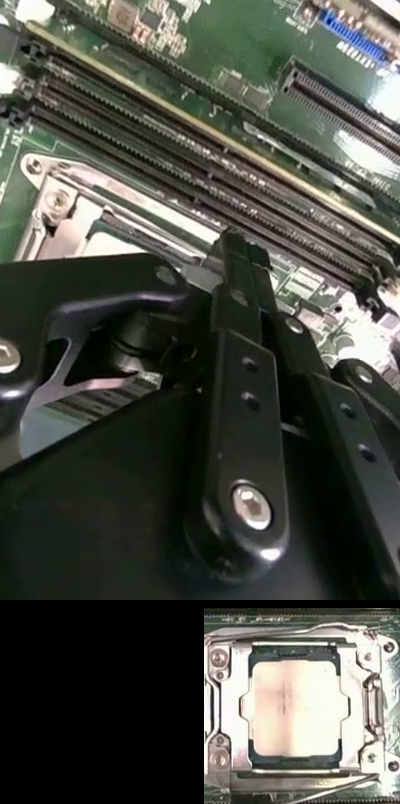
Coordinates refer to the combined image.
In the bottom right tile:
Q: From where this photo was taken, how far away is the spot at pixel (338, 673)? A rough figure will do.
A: About 19 centimeters from the camera.
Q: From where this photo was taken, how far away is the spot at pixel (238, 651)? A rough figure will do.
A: About 18 centimeters from the camera.
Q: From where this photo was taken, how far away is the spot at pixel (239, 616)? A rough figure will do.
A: About 19 centimeters from the camera.
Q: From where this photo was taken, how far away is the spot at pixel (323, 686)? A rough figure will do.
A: About 19 centimeters from the camera.
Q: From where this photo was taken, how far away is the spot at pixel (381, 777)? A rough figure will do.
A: About 20 centimeters from the camera.
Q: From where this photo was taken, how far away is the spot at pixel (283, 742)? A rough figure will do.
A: About 19 centimeters from the camera.
